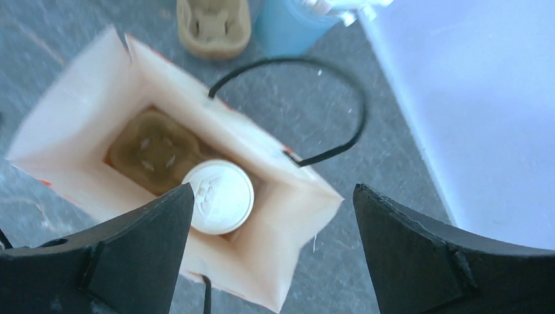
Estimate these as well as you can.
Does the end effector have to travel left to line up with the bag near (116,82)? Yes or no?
yes
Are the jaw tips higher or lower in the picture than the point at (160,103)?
In the picture, the jaw tips appear lower than the point at (160,103).
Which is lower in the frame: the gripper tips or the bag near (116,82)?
The gripper tips are lower in the frame.
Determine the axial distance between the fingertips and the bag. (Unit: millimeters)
Around 107 mm to go.
